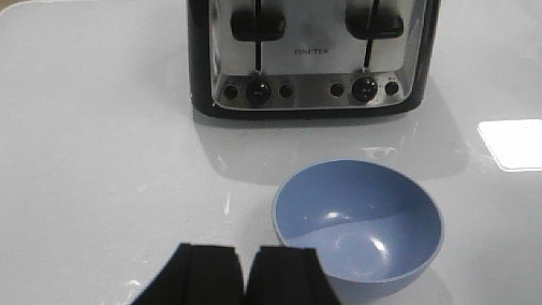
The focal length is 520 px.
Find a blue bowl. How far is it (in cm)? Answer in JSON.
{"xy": [371, 224], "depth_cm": 48.0}
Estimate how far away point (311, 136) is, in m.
0.592
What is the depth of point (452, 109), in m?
0.624
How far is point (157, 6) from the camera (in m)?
0.850
